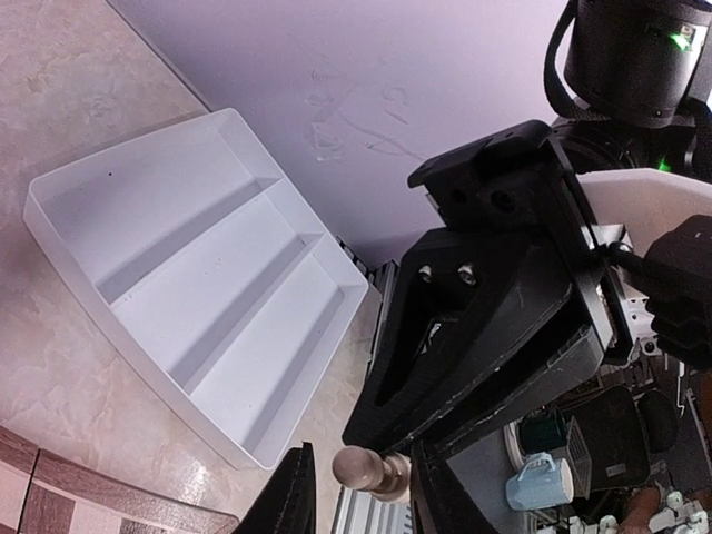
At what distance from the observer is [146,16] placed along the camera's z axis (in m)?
0.422

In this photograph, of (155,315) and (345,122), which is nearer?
(155,315)

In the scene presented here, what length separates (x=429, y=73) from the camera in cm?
44.0

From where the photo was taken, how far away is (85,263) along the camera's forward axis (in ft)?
0.792

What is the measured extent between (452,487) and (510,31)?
48.1 centimetres

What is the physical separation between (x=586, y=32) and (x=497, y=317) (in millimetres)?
116

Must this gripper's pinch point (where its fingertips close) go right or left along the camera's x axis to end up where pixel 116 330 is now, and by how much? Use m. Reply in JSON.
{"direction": "left", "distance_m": 0.160}

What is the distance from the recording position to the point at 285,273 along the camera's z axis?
1.342ft

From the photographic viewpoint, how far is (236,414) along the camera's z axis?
0.293 metres

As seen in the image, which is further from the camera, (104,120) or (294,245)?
(294,245)

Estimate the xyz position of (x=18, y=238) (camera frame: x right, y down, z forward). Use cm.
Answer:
(-23.7, -2.0, 20.3)

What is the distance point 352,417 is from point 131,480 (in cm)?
20.0

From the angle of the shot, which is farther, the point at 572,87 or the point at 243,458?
the point at 243,458

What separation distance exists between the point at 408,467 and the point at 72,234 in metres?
0.278

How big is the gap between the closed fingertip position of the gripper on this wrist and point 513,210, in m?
0.082

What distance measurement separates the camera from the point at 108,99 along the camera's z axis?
309 millimetres

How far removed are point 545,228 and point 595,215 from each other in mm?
20

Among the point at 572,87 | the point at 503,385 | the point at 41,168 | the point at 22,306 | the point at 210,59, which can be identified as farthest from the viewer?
the point at 210,59

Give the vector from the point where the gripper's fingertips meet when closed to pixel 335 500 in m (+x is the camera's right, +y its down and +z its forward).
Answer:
(-0.022, 0.169, 0.234)

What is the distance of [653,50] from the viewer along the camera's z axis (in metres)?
0.099

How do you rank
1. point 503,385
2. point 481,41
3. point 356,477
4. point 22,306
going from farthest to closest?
point 481,41, point 22,306, point 503,385, point 356,477

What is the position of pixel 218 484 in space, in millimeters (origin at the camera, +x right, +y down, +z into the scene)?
(-104, 162, 251)

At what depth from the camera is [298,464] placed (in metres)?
0.081

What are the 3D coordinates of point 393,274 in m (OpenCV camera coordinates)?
(0.055, 0.010, 0.606)

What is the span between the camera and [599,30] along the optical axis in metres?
0.108

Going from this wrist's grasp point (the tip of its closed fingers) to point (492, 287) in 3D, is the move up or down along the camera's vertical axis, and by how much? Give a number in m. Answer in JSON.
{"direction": "up", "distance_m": 0.045}

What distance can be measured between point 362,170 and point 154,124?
0.289 meters
